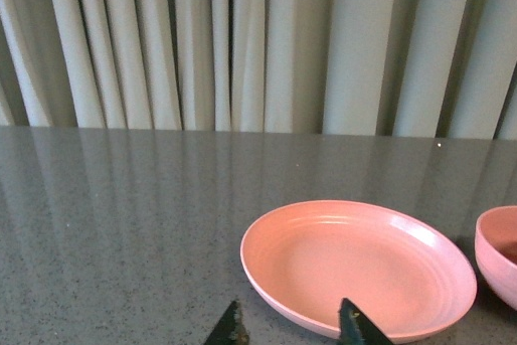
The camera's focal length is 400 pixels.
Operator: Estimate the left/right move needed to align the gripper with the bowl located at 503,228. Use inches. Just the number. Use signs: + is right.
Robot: 9.0
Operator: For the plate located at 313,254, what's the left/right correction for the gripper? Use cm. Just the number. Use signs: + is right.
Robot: 5.5
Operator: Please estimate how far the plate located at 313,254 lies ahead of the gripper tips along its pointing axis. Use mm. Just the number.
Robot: 238
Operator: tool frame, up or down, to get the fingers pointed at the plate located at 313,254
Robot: down
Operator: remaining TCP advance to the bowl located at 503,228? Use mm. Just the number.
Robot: 237
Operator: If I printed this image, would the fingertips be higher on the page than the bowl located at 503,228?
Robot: no
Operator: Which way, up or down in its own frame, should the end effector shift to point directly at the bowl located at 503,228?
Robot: down
